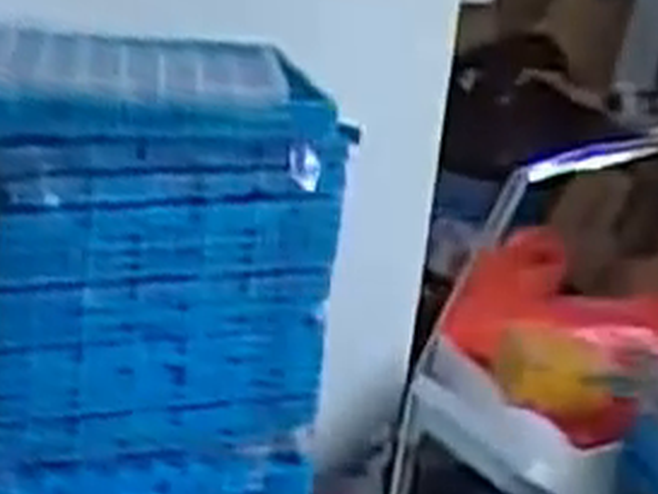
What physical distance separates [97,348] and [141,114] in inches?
9.60

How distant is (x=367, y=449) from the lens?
6.460 ft

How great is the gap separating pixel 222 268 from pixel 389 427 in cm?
61.1

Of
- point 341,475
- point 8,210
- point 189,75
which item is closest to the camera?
point 8,210

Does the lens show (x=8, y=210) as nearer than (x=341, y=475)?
Yes

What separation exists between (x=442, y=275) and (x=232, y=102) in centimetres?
97.2

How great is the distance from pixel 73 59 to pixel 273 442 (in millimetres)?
474

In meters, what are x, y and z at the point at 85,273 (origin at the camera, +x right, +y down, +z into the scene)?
(-0.245, 0.027, 1.472)

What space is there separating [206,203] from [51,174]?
17.3 centimetres

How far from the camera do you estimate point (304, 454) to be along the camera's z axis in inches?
64.81

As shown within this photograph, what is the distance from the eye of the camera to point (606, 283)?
261.9 centimetres

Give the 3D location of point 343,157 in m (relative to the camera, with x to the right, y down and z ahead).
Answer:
(0.015, -0.092, 1.498)

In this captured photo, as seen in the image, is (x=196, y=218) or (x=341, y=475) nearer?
(x=196, y=218)

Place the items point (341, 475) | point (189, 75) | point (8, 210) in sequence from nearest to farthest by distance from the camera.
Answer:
point (8, 210)
point (189, 75)
point (341, 475)

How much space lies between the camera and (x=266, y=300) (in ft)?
5.113

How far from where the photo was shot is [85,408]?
149.3 centimetres

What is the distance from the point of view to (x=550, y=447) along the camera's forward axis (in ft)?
6.090

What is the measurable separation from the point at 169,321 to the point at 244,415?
146 mm

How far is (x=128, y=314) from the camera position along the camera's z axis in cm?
149.9

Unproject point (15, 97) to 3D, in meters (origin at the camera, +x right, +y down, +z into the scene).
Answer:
(-0.298, -0.142, 1.406)

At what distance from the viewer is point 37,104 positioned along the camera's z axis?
140.6 cm

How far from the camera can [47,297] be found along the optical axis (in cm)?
145.1

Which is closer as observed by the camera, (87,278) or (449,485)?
(87,278)
